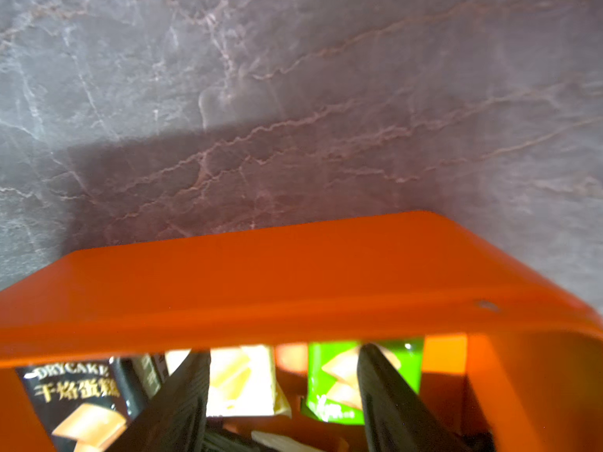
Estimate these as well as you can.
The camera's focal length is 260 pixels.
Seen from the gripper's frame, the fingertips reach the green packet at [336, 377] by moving 23 mm to the right, 18 mm down and 7 mm forward.
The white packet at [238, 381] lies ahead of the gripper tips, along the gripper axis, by 5 mm.
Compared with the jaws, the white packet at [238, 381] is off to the left.
